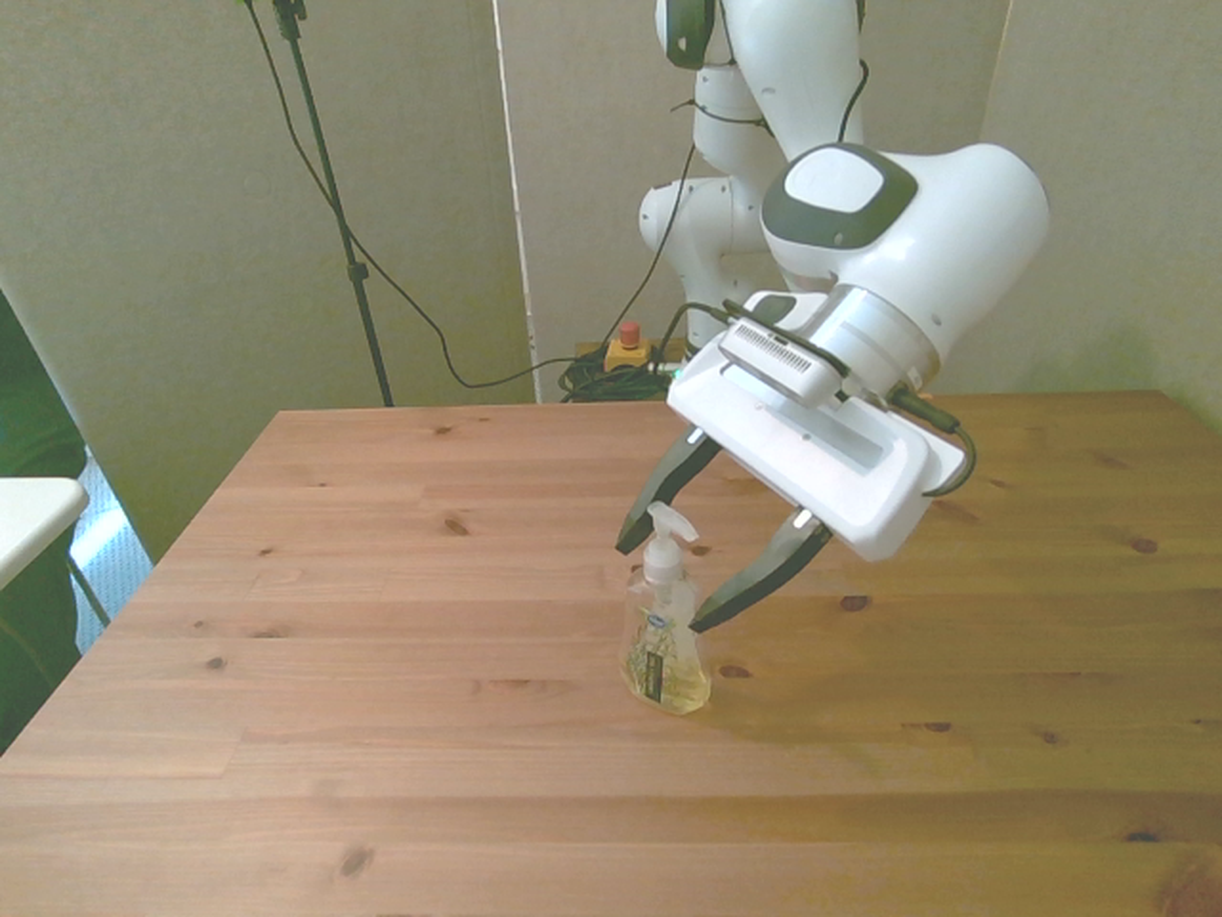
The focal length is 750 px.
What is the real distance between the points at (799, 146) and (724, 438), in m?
0.317
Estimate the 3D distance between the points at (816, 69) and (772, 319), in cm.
26.1
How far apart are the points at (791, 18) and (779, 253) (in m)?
0.223
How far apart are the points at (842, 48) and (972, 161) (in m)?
0.211
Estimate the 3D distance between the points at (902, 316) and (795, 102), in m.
0.286
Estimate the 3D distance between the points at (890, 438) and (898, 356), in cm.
5.4
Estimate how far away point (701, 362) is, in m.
0.538
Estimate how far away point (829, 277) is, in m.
0.513
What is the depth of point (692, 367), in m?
0.540
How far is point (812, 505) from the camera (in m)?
0.441
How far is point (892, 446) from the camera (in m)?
0.428
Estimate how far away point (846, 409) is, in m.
0.456
